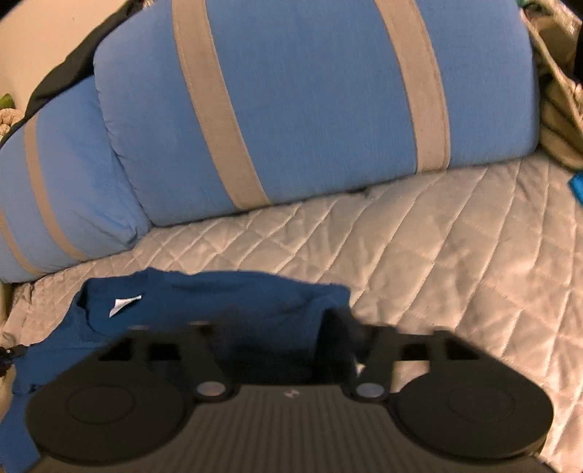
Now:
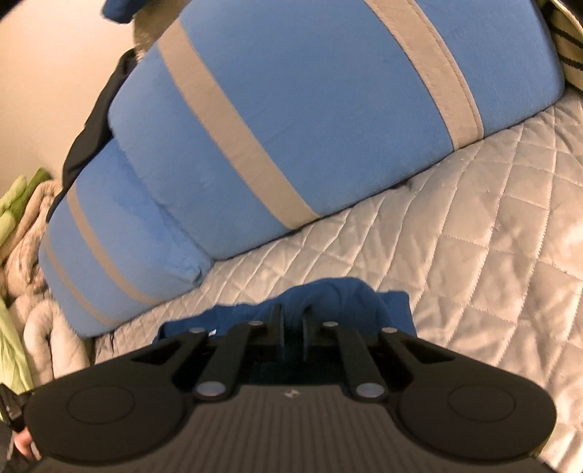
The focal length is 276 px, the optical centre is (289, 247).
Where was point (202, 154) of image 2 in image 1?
[174, 112]
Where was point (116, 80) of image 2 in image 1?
[115, 20]
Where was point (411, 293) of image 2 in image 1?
[352, 291]
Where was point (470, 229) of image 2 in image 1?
[419, 243]
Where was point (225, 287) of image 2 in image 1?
[158, 254]
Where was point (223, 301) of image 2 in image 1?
[154, 267]
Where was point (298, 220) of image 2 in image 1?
[249, 202]
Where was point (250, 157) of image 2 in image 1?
[221, 126]
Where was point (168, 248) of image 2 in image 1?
[110, 202]
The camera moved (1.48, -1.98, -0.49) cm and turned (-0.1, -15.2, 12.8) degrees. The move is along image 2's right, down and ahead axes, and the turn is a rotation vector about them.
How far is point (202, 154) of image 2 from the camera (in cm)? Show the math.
Match in image 1: (174, 112)
Lens distortion: too large to triangulate
Estimated depth ≈ 29.0 cm
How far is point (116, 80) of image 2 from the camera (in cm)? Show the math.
Match in image 1: (115, 20)
Lens distortion: too large to triangulate
Estimated depth ≈ 30.0 cm
